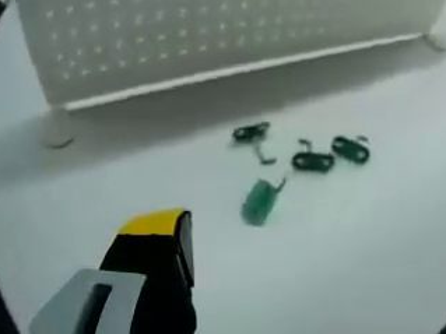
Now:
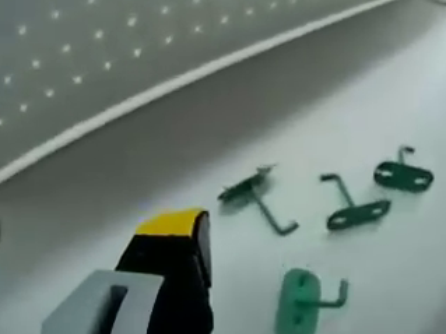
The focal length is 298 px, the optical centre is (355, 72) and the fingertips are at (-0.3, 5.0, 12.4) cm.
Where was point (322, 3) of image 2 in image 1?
[330, 36]
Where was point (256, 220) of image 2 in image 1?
[251, 153]
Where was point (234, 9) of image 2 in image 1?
[250, 34]
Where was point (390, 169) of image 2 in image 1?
[341, 142]
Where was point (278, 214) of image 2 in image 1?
[265, 153]
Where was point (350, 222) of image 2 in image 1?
[307, 166]
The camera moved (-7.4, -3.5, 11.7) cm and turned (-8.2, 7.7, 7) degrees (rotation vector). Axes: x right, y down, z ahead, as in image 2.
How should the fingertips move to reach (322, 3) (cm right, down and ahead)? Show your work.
Match in image 1: (330, 36)
Lens distortion: small
Without the rotation = (330, 36) rotated by (8.2, -7.7, -7) degrees = (281, -4)
Shift in x = 281 - 322 = -41 px
Pixels from centre = 281 - 355 = -74 px
Depth = (focal length · move right - pixels from centre · move ahead) / shift = (298 · (-7.4) - (-74) · 11.7) / (-41) = (-2205.2 - (-865.8)) / (-41) = -1339.4 / (-41) = 32.7 cm
Right of the camera ≈ -3.7 cm
Down from the camera ≈ -7.7 cm
Offset = (right, down, depth) - fingertips = (-3.7, -7.7, 32.7) - (-0.3, 5.0, 12.4) = (-3.4, -12.7, 20.3) cm
Between the fingers? no
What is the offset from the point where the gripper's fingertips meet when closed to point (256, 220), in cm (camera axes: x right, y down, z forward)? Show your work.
Match in image 1: (251, 153)
Lens distortion: too large to triangulate
Depth by eye ≈ 16.3 cm
Right of the camera ≈ -6.2 cm
Down from the camera ≈ 9.3 cm
Offset = (right, down, depth) - fingertips = (-6.2, 9.3, 16.3) - (-0.3, 5.0, 12.4) = (-5.9, 4.3, 3.9) cm
Between the fingers? no
